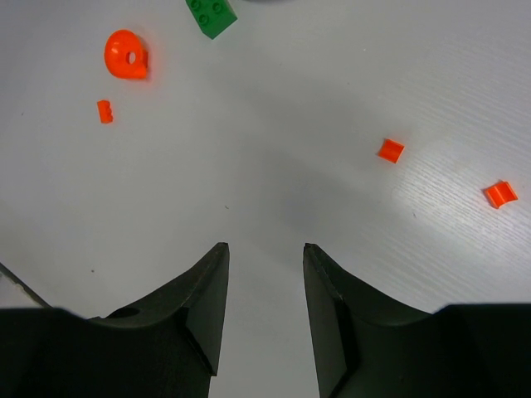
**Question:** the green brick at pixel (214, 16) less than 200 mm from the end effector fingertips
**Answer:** Nope.

